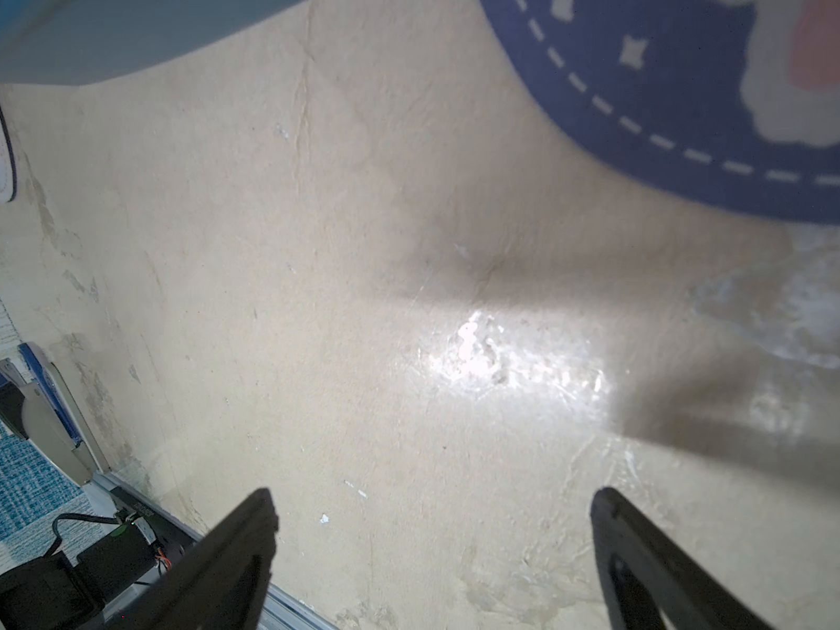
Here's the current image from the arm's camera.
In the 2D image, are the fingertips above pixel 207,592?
yes
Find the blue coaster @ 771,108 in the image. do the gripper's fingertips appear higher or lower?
lower
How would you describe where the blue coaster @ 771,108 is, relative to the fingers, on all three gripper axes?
6.9 cm right, 9.1 cm up, 2.1 cm forward
